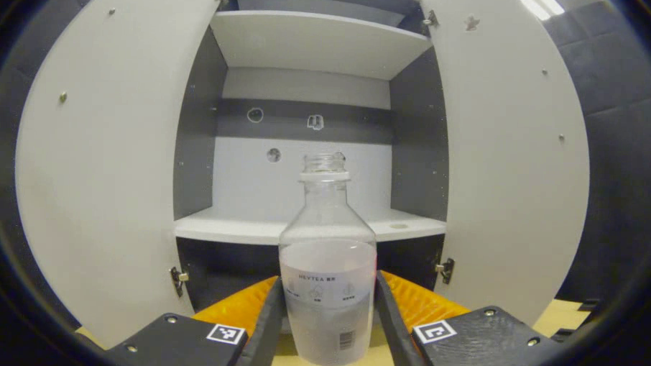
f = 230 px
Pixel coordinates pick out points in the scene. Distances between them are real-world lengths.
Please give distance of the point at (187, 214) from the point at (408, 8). About 78 centimeters, straight-line.
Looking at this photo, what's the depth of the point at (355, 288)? Looks like 11 centimeters.
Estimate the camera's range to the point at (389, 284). It's 13 centimeters away.
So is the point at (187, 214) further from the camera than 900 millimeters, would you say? no
